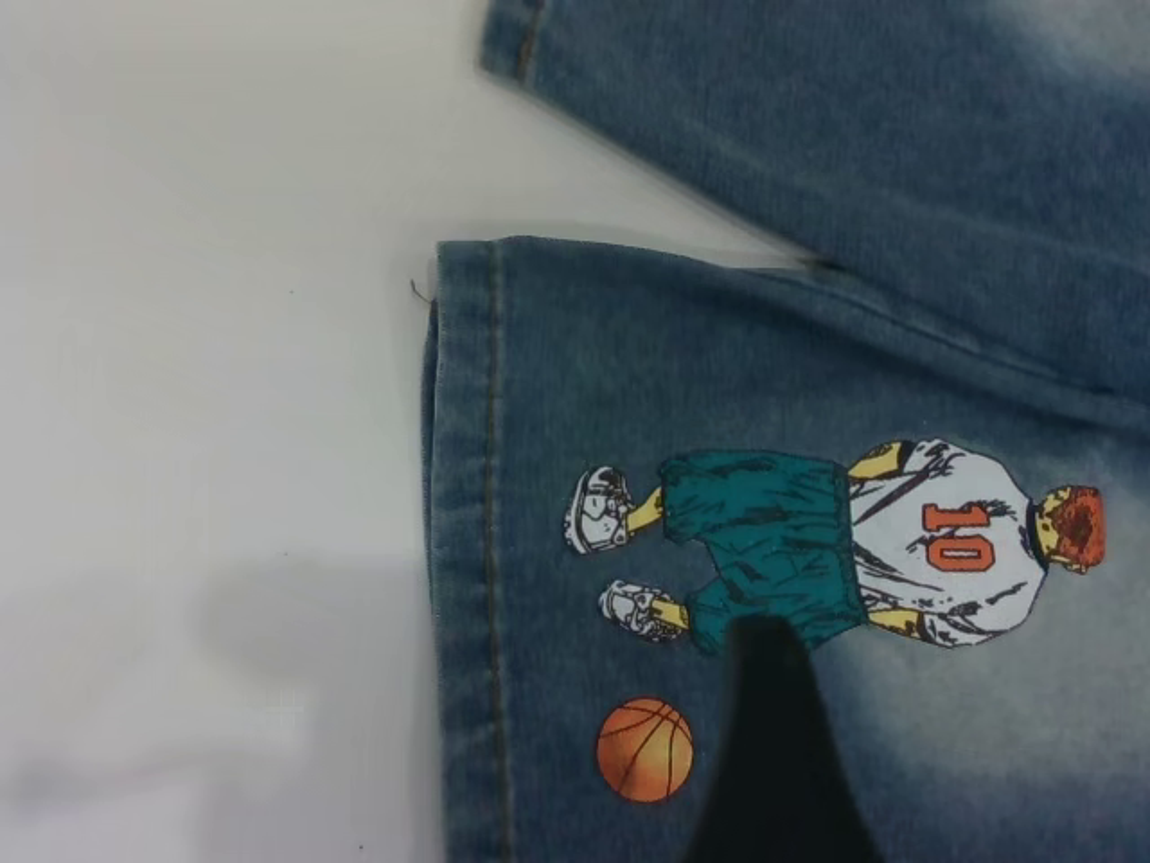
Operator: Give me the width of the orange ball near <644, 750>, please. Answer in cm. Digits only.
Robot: 2.7
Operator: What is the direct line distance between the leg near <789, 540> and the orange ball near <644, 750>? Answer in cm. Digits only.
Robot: 7.4
